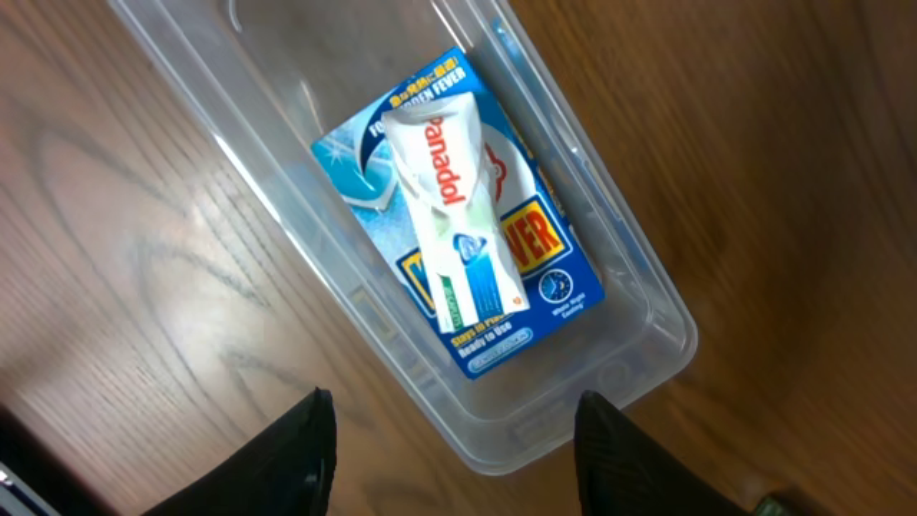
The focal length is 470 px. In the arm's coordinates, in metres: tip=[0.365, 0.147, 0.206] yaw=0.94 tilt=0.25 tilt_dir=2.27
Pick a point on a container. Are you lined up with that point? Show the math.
Container: at (265, 59)
Where the gripper would land: (438, 268)
Error right in the image: about -0.104 m
Error up in the image: about 0.117 m
Image right, in the arm's axes = (cos(yaw), sin(yaw)) = (cos(0.94), sin(0.94)) = (0.590, 0.808)
Image up, in the arm's axes = (-sin(yaw), cos(yaw)) = (-0.808, 0.590)
Move = error right * image right + error up * image up = -0.104 * (0.590, 0.808) + 0.117 * (-0.808, 0.590) = (-0.156, -0.015) m
New position = tip + move = (0.365, 0.147) + (-0.156, -0.015) = (0.209, 0.132) m
Distance to move = sqrt((-0.156)^2 + (-0.015)^2) = 0.157 m
Lined up (within 0.02 m)? 0.157 >= 0.02, so no
